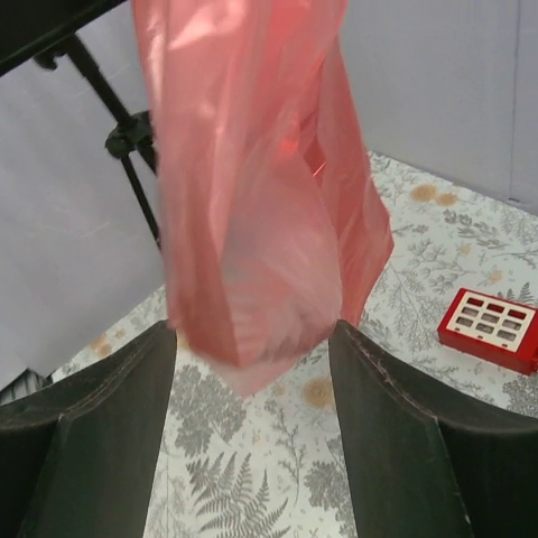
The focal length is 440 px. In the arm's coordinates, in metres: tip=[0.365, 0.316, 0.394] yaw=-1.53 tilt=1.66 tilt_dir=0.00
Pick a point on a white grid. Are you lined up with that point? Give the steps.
White grid: at (495, 322)
Where the gripper would land if lowered vertically: (251, 330)
Gap right in the picture: about 0.138 m
Gap up in the picture: about 0.208 m
Picture right, in the arm's axes = (cos(yaw), sin(yaw)) = (cos(-1.53), sin(-1.53)) = (0.041, -0.999)
Picture up, in the arm's axes = (-sin(yaw), cos(yaw)) = (0.999, 0.041)
Move = gap right * picture right + gap up * picture up = 0.138 * (0.041, -0.999) + 0.208 * (0.999, 0.041) = (0.213, -0.129) m
New position = tip + move = (0.365, 0.316) + (0.213, -0.129) = (0.578, 0.187) m
Length of the move = sqrt(0.213^2 + (-0.129)^2) = 0.249 m
Lined up (within 0.02 m)? 0.249 >= 0.02, so no
